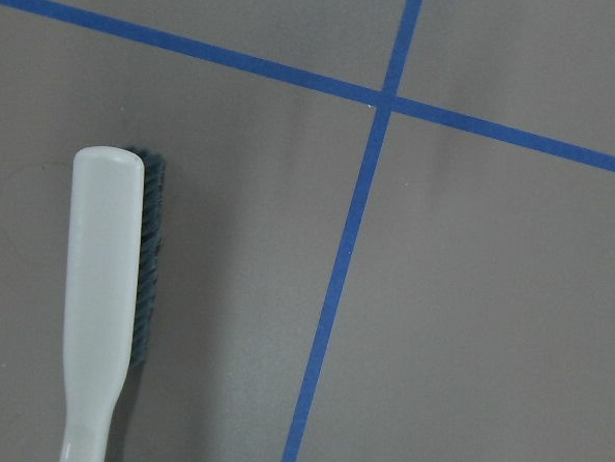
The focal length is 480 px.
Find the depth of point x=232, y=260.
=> 32 centimeters
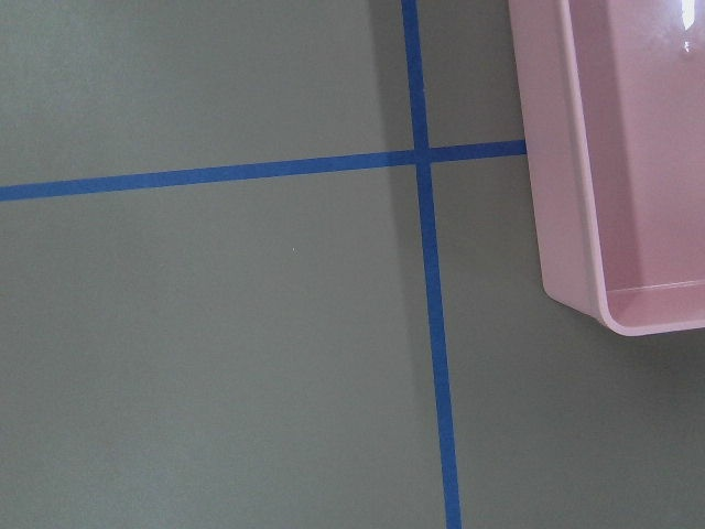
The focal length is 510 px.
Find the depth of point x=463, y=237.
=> 34 centimeters
